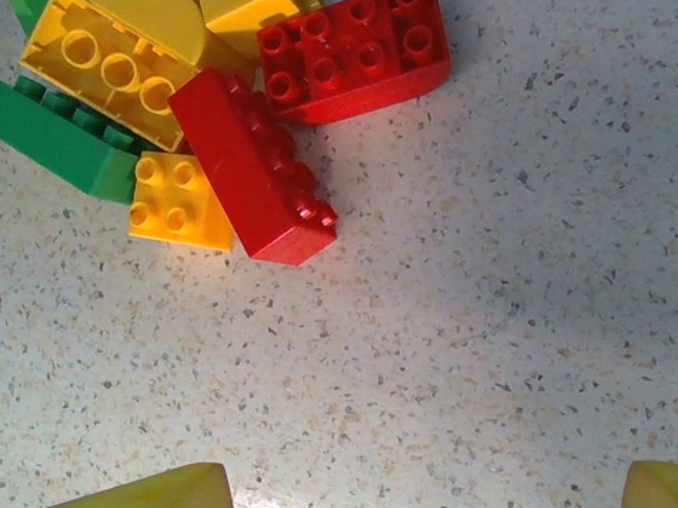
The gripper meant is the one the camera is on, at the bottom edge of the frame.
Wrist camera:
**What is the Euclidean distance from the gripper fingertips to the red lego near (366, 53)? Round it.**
14 centimeters

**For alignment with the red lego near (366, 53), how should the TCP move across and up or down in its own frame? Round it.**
2 centimeters left and 6 centimeters up

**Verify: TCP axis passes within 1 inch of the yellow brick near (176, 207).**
no

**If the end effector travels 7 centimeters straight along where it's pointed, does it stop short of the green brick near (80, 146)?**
yes

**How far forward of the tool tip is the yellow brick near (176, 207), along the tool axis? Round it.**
11 centimeters

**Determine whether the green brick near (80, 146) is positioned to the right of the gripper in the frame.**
no

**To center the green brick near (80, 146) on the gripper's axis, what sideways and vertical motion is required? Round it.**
12 centimeters left and 3 centimeters up

